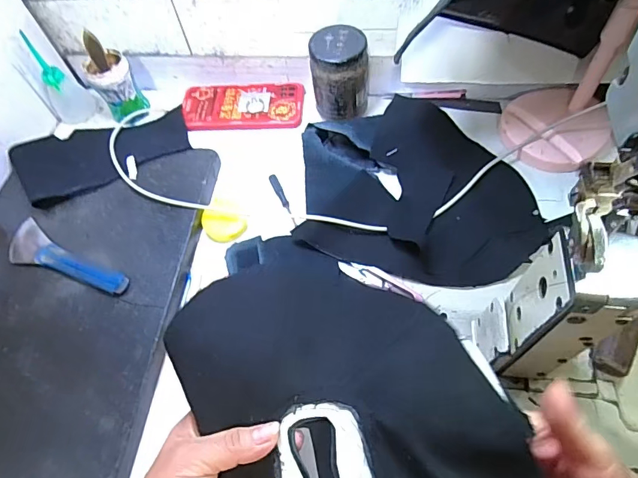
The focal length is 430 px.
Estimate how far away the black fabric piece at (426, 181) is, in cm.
47.0
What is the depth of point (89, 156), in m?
0.510
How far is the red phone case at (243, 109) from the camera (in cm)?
56.5
